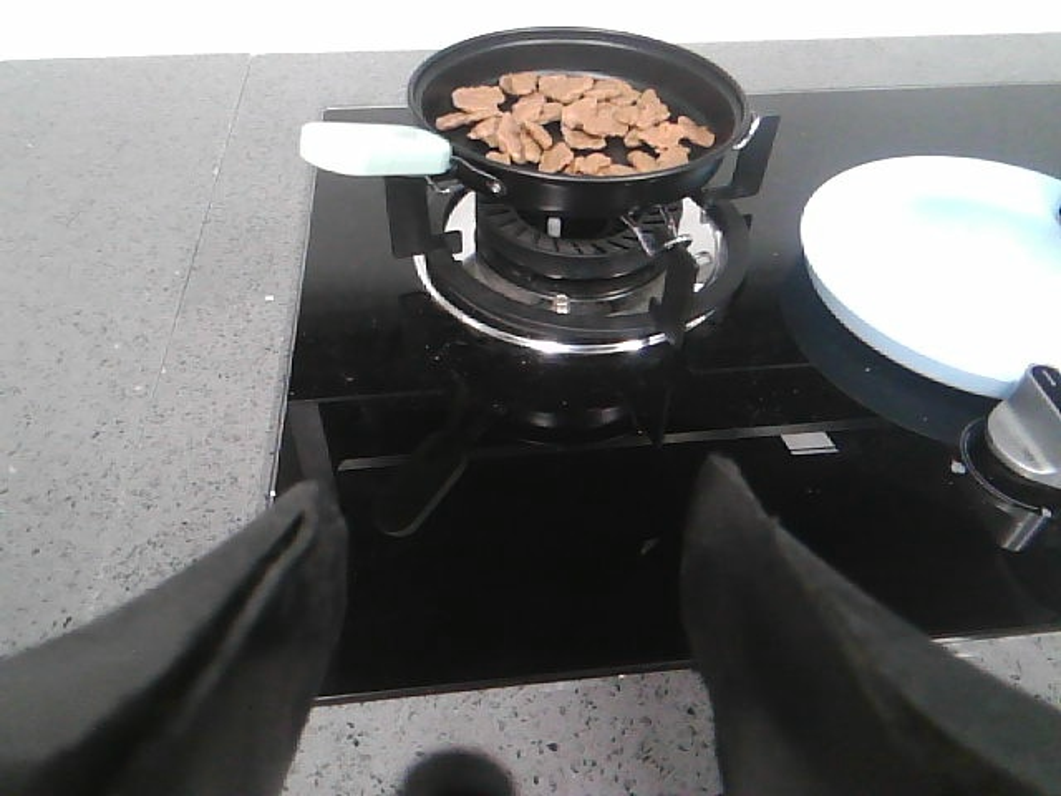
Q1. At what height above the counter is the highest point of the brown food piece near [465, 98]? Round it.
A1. 7 cm

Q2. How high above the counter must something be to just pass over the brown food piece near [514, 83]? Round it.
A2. 7 cm

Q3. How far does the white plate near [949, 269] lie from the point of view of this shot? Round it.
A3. 44 cm

